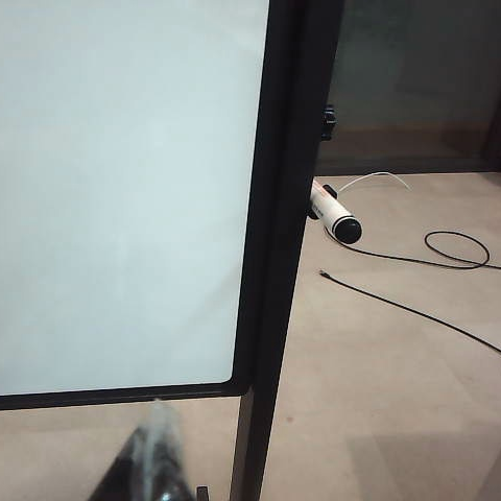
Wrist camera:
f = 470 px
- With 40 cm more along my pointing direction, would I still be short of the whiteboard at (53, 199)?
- No.
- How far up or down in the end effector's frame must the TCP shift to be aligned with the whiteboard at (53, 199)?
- 4.8 cm down.
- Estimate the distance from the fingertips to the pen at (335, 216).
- 20.9 cm.
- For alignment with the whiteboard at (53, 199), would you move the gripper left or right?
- Left.
